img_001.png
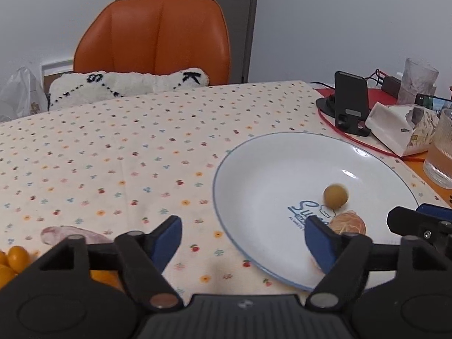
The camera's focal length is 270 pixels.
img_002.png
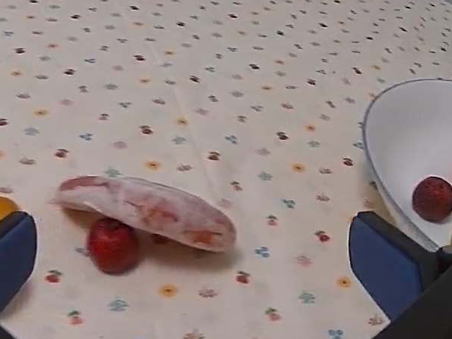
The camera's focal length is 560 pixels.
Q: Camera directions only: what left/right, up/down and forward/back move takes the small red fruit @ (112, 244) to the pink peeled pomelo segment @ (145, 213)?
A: Right: 16 mm, up: 17 mm, back: 7 mm.
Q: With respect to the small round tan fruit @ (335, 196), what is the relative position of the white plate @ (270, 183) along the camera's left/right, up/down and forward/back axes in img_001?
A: Left: 64 mm, up: 11 mm, forward: 28 mm.
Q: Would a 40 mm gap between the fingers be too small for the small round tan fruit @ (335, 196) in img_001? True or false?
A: False.
